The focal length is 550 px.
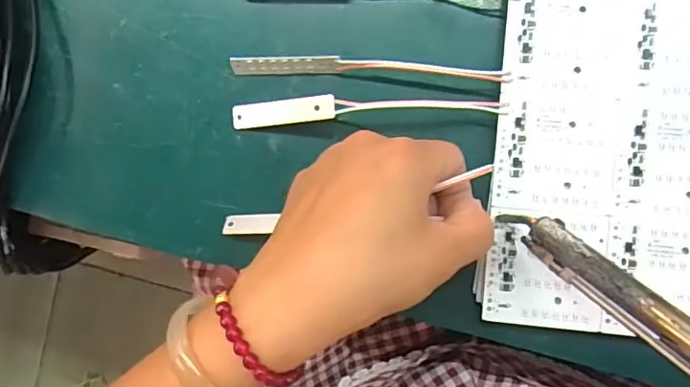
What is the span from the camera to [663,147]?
26.5 centimetres

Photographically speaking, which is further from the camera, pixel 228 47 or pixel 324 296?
pixel 228 47

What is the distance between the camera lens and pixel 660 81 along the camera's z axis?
266 millimetres

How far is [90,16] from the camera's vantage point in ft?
1.010

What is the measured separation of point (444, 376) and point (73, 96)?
275 millimetres

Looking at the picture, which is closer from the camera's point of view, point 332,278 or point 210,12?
point 332,278

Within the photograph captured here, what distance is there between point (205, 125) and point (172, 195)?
44 mm

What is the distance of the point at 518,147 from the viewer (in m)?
0.273

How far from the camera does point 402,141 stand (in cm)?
23.5

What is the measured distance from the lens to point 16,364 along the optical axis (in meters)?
1.079

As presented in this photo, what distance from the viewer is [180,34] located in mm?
305

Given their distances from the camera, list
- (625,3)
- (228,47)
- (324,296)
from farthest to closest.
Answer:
(228,47) > (625,3) > (324,296)

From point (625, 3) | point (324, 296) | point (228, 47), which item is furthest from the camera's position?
point (228, 47)

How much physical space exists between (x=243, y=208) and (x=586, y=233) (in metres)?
0.177

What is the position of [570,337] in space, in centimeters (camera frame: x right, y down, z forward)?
(11.3, 7.2, 27.4)

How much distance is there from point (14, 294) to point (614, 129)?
1113mm

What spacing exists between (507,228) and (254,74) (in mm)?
157

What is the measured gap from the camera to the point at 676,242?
0.868ft

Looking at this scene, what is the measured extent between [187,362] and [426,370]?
18.1 cm

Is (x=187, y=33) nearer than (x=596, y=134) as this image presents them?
No

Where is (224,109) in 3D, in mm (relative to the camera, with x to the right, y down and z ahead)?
(-66, -46, 301)

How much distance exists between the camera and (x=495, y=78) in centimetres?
27.5

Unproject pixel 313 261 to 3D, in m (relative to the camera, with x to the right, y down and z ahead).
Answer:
(-0.012, 0.026, 0.214)
